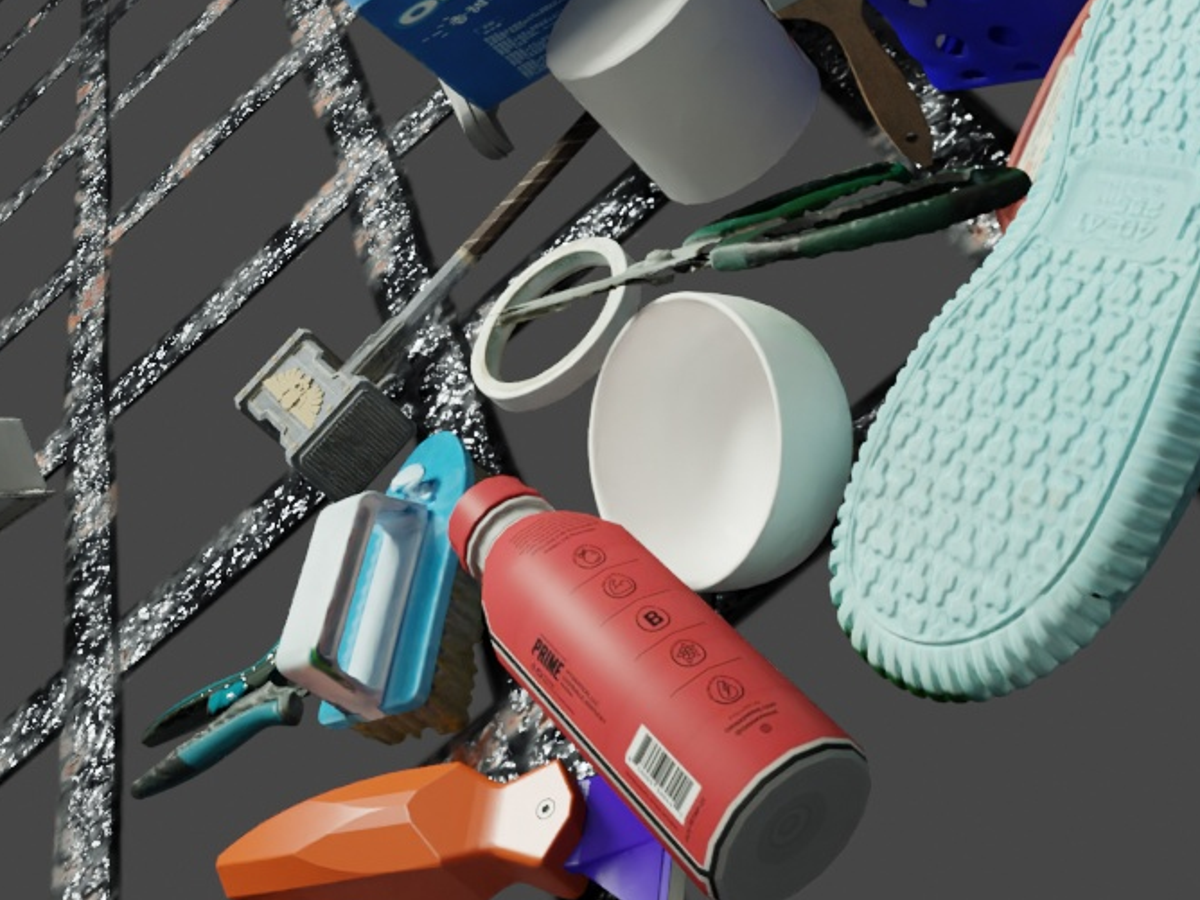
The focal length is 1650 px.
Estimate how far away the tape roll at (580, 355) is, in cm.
76.6
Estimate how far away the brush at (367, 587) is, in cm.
67.2
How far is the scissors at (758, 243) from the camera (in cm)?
58.5
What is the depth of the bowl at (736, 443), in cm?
58.1
